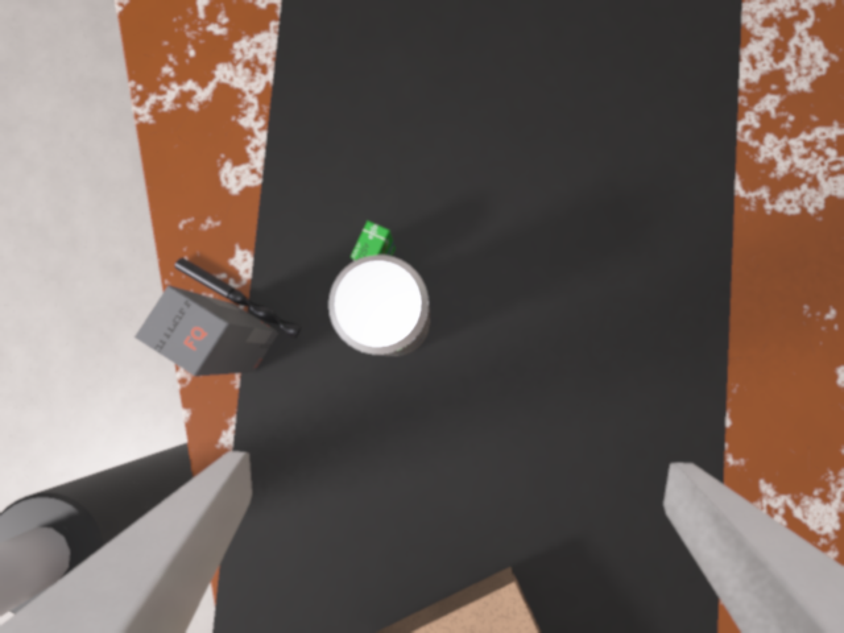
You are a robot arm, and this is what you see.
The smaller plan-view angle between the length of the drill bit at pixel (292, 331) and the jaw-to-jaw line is 29°.
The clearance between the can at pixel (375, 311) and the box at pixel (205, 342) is 64mm.
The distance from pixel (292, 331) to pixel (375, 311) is 148mm.
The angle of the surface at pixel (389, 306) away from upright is 90°.
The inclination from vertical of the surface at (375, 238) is 89°.
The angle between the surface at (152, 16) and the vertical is 90°.
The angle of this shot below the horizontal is 85°.
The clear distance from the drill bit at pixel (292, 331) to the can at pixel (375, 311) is 45mm.
